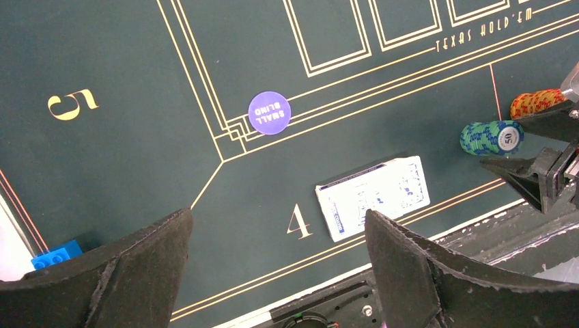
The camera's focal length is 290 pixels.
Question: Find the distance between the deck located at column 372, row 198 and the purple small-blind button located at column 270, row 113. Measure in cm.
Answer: 15.5

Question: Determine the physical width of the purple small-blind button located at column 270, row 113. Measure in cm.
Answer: 4.8

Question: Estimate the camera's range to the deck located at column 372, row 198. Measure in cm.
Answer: 34.6

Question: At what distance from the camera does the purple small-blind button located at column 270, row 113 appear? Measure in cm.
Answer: 32.6

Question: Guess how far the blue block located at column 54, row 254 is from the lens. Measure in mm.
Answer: 281

